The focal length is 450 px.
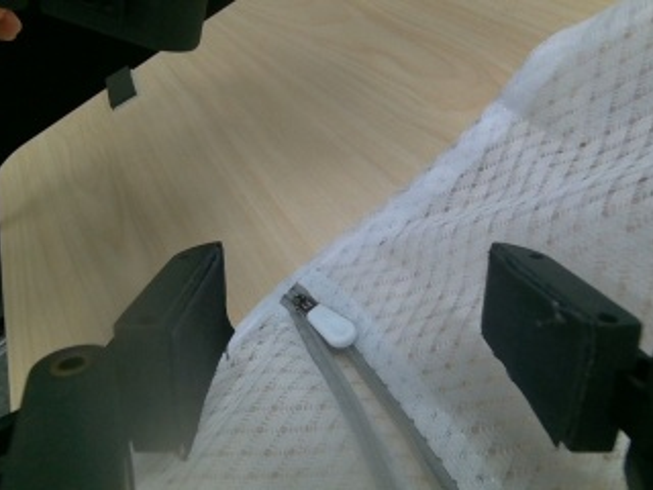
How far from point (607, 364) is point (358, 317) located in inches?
3.82

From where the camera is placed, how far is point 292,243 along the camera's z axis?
18.7 cm

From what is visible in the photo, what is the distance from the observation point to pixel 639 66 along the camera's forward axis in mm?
150

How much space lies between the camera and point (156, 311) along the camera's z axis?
0.073m

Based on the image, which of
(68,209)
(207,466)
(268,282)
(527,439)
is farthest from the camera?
(68,209)

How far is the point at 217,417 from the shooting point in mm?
155

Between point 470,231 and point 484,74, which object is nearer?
point 470,231

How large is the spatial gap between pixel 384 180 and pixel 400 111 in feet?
0.137

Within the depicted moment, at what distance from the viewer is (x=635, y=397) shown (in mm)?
64

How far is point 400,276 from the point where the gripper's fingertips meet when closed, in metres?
0.053

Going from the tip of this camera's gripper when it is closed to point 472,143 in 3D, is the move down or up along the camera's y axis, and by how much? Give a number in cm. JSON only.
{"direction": "up", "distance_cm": 4.5}

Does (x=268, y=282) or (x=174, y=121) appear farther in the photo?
(x=174, y=121)

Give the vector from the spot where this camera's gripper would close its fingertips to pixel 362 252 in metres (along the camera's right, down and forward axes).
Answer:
(0.007, -0.004, 0.060)

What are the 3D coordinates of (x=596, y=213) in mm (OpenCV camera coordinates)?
(86, -10, 141)

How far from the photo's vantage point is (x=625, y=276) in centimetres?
12.9

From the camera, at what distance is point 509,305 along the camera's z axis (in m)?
0.085

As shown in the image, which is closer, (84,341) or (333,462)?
(333,462)

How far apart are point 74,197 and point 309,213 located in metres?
0.161

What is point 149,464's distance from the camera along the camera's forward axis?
0.504 feet

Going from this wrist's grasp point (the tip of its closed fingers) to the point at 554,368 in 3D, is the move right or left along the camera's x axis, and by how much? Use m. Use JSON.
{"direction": "right", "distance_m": 0.031}

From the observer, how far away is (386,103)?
21.6 cm

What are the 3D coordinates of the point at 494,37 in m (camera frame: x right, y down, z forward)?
(0.082, -0.101, 0.216)

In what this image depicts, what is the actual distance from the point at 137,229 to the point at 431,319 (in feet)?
0.516

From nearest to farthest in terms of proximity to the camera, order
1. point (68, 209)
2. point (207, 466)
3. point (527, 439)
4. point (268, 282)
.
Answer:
point (527, 439)
point (207, 466)
point (268, 282)
point (68, 209)

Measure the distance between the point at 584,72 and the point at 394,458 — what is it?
14.2cm

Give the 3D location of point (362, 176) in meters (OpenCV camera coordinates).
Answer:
(0.016, -0.030, 0.195)

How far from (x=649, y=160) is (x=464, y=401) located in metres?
0.097
